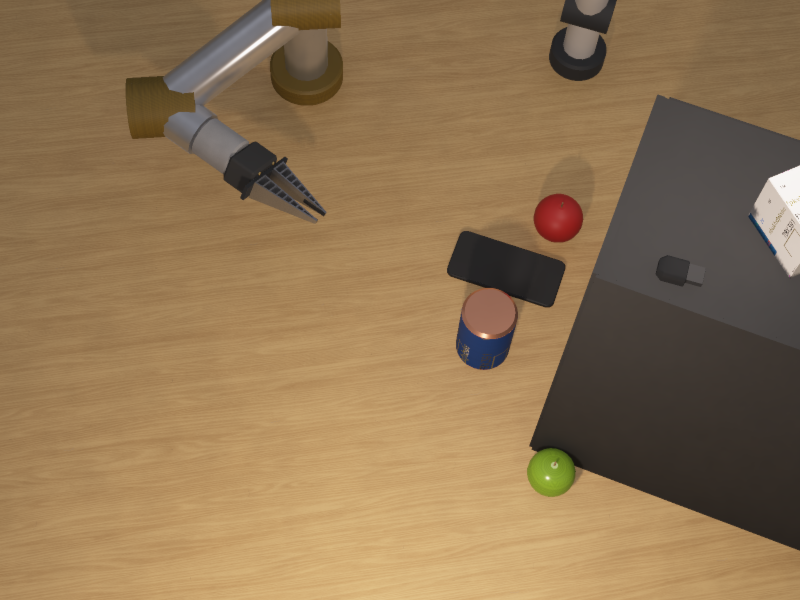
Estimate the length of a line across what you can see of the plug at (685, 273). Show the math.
Real size ≈ 4.7 cm
Edges: (657, 266), (703, 278)
Size in pixels = √((703 − 657)² + (278 − 266)²) = 48 px
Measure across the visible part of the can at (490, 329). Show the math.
Real size ≈ 7.1 cm
Edges: (459, 322), (512, 335)
Size in pixels = √((512 − 459)² + (335 − 322)²) = 55 px
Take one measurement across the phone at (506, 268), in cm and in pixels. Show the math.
Real size ≈ 15.7 cm
Edges: (453, 251), (559, 286)
Size in pixels = √((559 − 453)² + (286 − 251)²) = 112 px
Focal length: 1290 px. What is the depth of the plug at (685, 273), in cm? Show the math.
Depth = focal length × real size ÷ size in pixels = 1290 × 4.7 ÷ 48 = 126.3 cm
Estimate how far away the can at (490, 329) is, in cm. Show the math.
Depth = focal length × real size ÷ size in pixels = 1290 × 7.1 ÷ 55 = 166.5 cm
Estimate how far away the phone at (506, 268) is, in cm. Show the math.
Depth = focal length × real size ÷ size in pixels = 1290 × 15.7 ÷ 112 = 180.8 cm
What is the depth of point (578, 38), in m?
1.923
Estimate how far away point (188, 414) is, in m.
1.724
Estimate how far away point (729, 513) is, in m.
1.652
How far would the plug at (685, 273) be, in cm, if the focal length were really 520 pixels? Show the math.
Depth = focal length × real size ÷ size in pixels = 520 × 4.7 ÷ 48 = 50.9 cm
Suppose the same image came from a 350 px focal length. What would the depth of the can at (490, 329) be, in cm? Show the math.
Depth = focal length × real size ÷ size in pixels = 350 × 7.1 ÷ 55 = 45.2 cm
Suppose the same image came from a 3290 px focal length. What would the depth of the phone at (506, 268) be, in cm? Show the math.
Depth = focal length × real size ÷ size in pixels = 3290 × 15.7 ÷ 112 = 461.2 cm
